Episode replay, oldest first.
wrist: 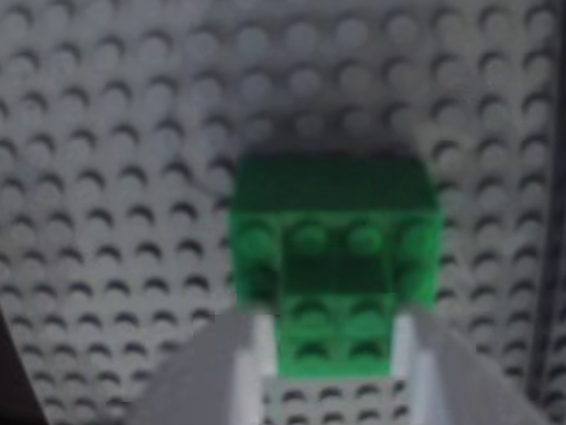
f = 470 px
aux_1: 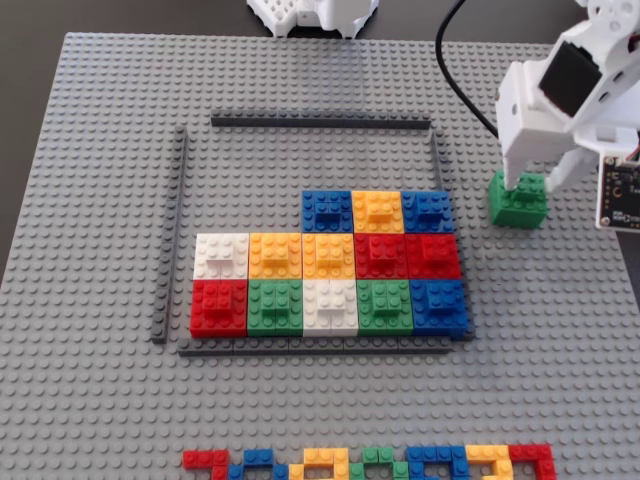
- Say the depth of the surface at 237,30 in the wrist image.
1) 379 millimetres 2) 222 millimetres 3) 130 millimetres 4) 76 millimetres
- 3
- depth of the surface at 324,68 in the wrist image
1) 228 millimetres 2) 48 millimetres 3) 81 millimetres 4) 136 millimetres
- 4
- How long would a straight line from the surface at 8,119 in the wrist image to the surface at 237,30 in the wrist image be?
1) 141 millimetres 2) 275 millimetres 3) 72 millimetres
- 3
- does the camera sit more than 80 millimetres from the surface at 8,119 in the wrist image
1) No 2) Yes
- 2
